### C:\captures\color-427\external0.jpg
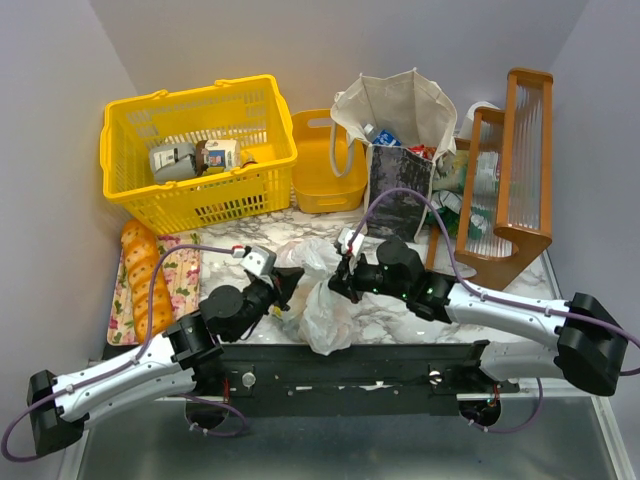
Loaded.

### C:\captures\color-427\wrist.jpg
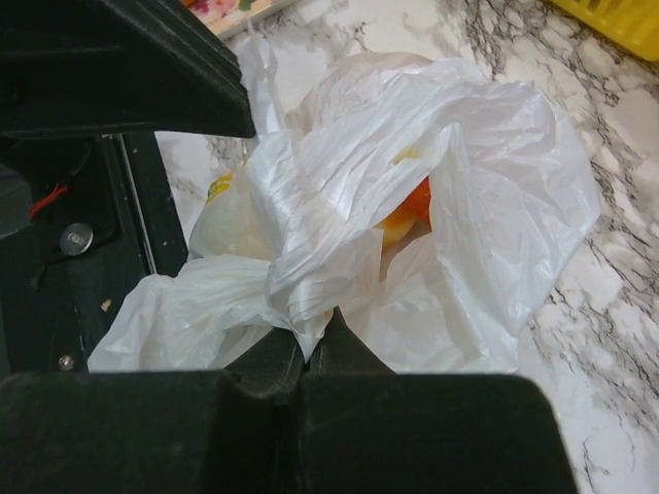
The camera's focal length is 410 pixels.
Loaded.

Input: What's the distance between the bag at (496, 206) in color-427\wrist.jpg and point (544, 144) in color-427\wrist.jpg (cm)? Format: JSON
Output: {"answer_cm": 2.9}
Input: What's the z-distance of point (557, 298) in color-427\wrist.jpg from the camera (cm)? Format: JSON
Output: {"answer_cm": 26.8}
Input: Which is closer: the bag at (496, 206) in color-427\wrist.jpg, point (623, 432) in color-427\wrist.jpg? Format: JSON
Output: {"answer": "bag at (496, 206) in color-427\\wrist.jpg"}
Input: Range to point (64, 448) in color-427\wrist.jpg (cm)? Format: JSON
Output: {"answer_cm": 3.0}
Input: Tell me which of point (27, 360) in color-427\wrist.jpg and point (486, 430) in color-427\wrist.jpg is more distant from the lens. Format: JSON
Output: {"answer": "point (27, 360) in color-427\\wrist.jpg"}
